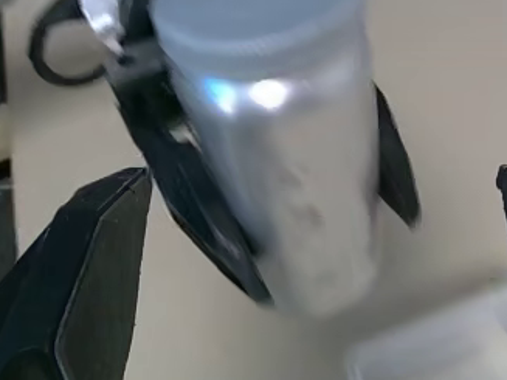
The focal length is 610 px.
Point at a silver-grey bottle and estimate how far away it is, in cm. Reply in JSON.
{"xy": [258, 17], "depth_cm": 14.1}
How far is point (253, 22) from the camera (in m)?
0.140
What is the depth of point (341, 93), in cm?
15.3
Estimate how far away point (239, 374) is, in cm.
30.9
